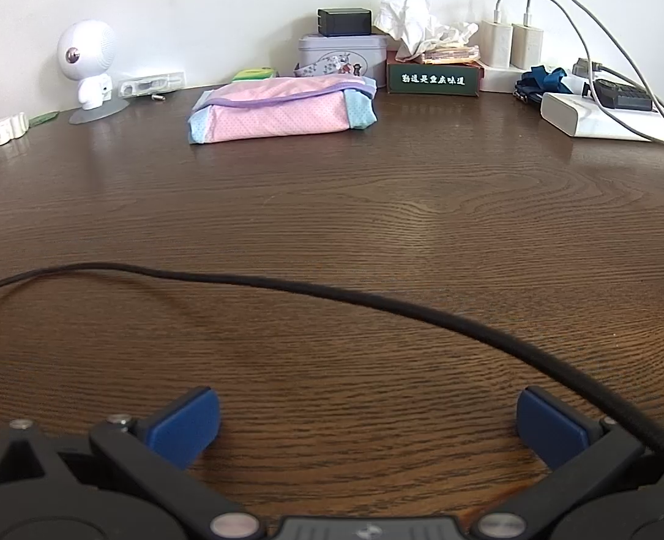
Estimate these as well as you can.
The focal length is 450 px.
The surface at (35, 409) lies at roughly sixteen centimetres from the camera.
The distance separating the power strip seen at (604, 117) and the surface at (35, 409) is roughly forty-nine centimetres.
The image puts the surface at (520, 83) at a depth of forty-nine centimetres.
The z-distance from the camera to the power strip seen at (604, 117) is thirty-seven centimetres.
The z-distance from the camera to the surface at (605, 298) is twenty centimetres.
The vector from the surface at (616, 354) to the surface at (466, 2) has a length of fifty-two centimetres.
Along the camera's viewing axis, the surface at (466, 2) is fifty-one centimetres out.
